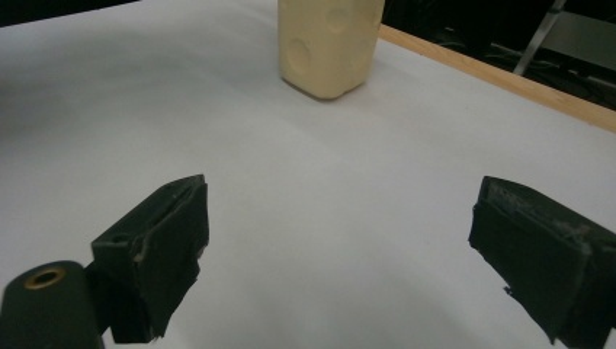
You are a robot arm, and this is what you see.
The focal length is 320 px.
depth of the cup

The cup sits about 279 millimetres away.

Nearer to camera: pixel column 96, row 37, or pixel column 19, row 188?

That's pixel column 19, row 188.

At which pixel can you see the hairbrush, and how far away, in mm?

I can't spot any hairbrush.

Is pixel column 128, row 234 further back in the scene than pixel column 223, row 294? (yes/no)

no

